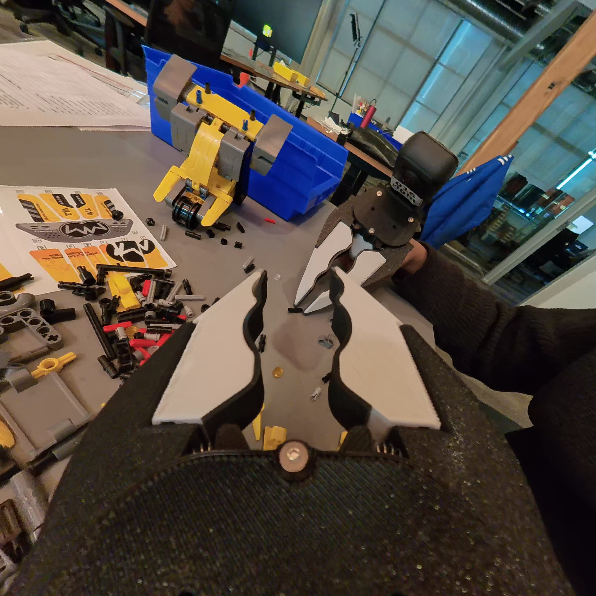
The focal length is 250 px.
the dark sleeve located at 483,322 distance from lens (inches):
13.8
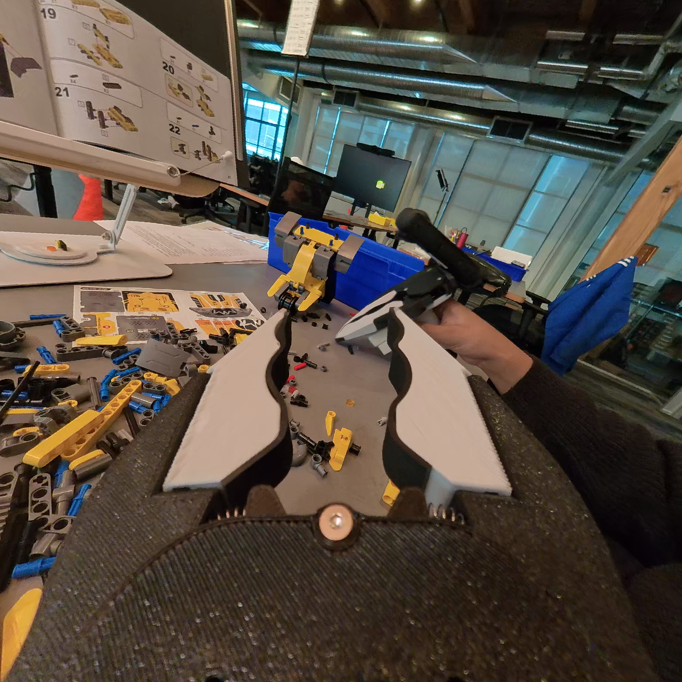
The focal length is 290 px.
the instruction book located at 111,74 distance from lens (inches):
10.7
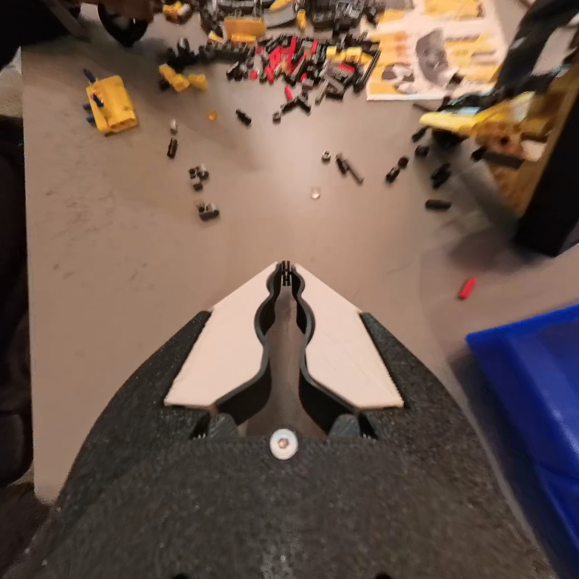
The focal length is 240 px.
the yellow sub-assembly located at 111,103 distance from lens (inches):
8.4
